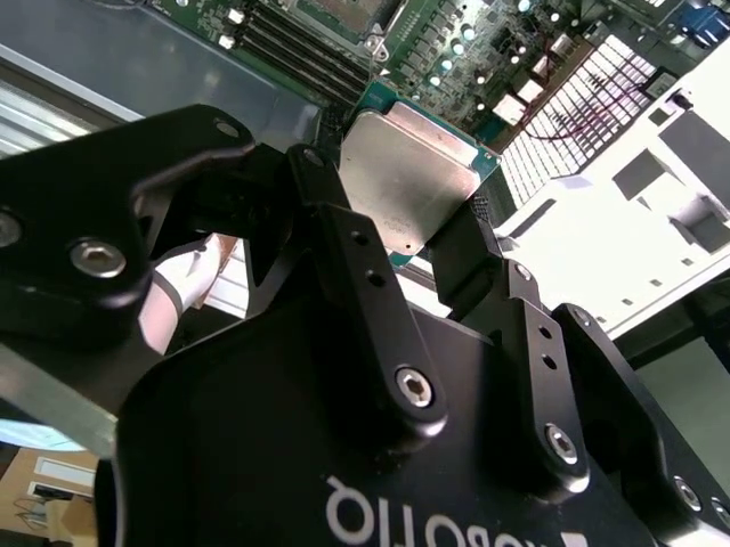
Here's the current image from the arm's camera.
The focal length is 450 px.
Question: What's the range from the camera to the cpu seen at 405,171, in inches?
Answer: That's 5.9 inches.

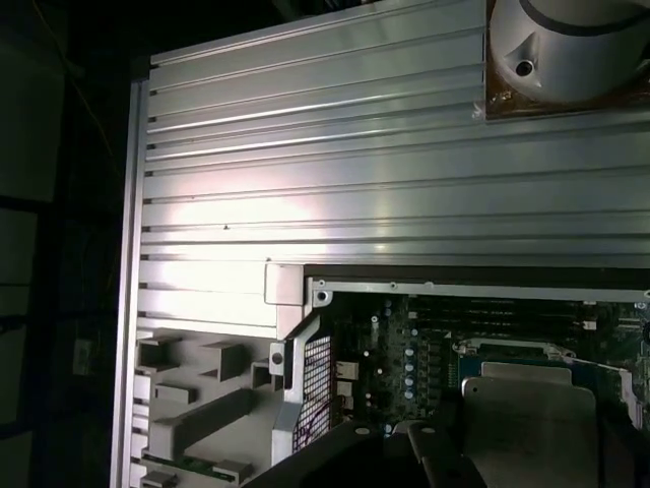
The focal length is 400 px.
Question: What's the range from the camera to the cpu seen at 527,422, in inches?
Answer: That's 5.9 inches.

